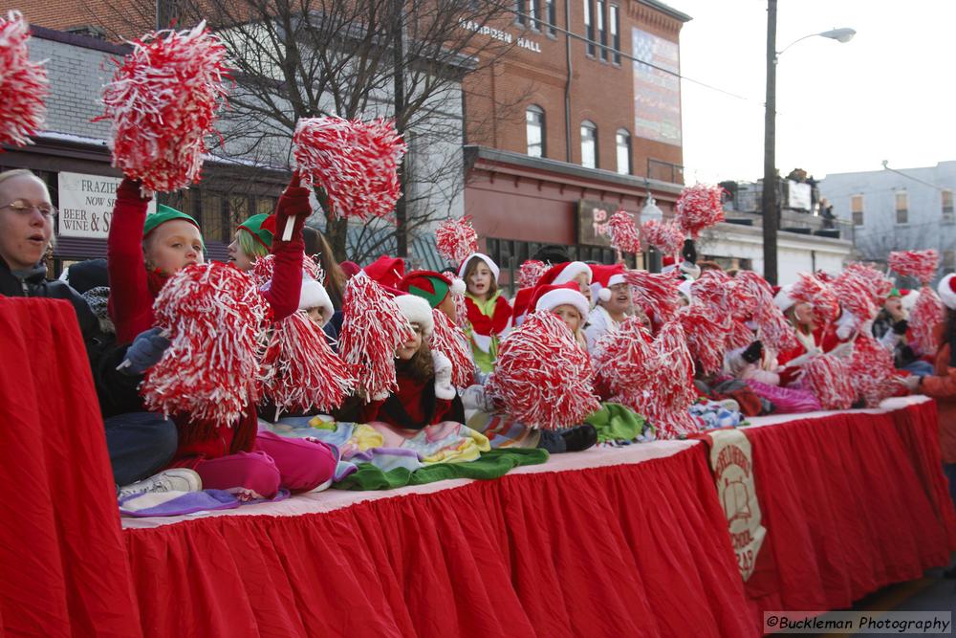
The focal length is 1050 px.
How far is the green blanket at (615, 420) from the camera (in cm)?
494.5
